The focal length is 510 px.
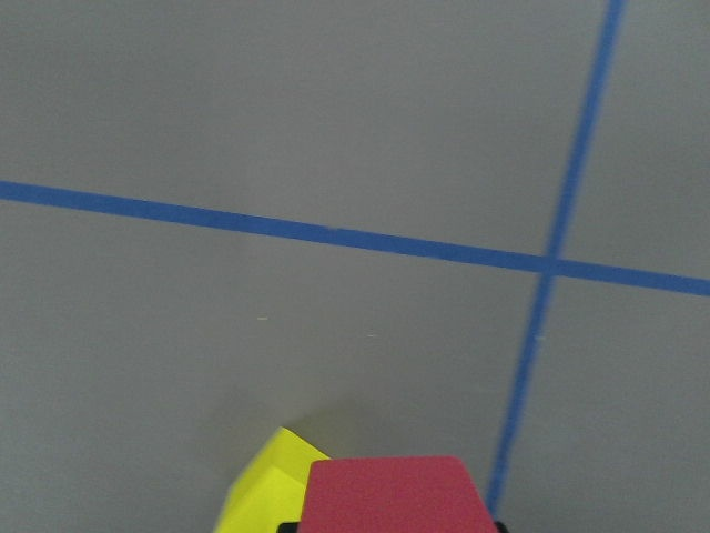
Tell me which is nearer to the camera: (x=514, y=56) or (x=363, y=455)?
(x=514, y=56)

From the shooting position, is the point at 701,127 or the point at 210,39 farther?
the point at 701,127

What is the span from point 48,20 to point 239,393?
0.202 metres

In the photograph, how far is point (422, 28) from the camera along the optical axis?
249 mm

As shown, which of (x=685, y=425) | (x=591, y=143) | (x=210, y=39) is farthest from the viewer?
(x=685, y=425)

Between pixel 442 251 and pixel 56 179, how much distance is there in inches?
7.65

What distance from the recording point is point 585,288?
0.277 metres

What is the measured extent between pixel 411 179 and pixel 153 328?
152mm

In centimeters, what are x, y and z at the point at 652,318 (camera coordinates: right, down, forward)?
(16.4, 2.7, 28.3)

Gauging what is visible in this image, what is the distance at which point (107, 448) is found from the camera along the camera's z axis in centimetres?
27.2

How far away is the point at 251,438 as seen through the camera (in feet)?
0.907

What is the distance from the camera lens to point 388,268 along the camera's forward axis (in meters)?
0.267

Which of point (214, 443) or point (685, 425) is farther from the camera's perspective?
point (685, 425)

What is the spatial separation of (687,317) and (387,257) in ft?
0.564

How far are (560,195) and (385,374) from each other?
0.131 metres

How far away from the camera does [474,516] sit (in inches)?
5.24

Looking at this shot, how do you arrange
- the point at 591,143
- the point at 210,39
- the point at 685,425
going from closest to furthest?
the point at 210,39 < the point at 591,143 < the point at 685,425

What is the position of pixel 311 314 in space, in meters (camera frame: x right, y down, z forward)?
(-0.023, 0.024, 0.268)

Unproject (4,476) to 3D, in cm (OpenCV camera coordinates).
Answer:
(-18.5, 11.0, 27.1)

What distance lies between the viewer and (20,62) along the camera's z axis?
24.0 centimetres

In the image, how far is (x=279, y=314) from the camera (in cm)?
26.7

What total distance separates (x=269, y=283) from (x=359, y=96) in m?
0.104

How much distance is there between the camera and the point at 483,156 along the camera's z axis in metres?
0.261
